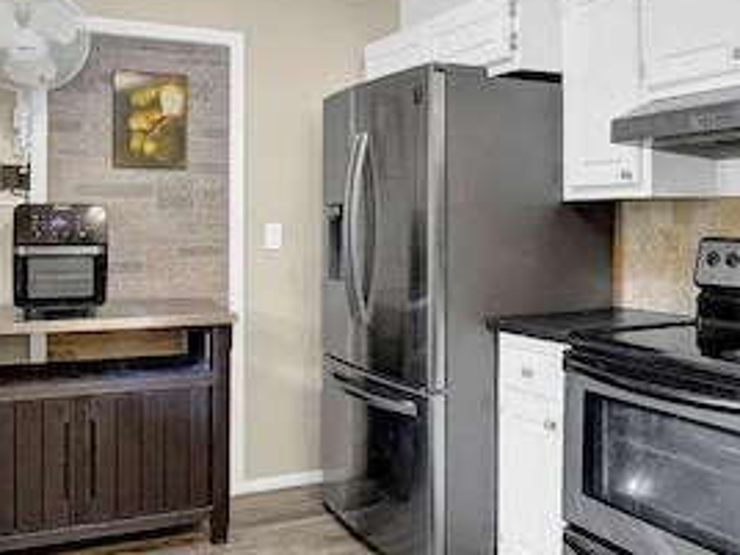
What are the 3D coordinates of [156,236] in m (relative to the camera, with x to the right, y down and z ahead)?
(-0.93, -0.19, 3.65)

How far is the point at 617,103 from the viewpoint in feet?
8.71

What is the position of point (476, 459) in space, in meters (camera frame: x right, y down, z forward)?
(0.36, 0.61, 2.89)

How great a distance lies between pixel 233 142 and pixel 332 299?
0.89 m

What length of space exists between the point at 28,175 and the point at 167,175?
57cm

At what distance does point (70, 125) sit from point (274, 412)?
5.09 ft

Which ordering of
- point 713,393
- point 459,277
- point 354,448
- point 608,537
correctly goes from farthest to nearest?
point 354,448 → point 459,277 → point 608,537 → point 713,393

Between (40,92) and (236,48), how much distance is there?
876 millimetres

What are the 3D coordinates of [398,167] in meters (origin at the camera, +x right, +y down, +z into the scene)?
(0.10, -0.40, 2.95)

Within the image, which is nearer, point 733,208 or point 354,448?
point 733,208

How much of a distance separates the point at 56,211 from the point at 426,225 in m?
1.44

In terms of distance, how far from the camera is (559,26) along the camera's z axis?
295 cm

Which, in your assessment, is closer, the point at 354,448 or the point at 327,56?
the point at 354,448

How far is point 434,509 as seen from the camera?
2.85m

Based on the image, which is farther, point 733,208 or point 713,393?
point 733,208

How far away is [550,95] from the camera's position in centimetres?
293

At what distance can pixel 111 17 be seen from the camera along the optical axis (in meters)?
3.51

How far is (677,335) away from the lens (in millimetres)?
2446

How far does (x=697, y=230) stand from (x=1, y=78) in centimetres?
257

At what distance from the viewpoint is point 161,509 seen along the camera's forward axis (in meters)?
3.13

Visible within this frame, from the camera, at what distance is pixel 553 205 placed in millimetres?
2962

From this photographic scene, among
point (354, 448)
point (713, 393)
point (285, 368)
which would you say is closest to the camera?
point (713, 393)

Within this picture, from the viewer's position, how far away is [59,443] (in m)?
2.97
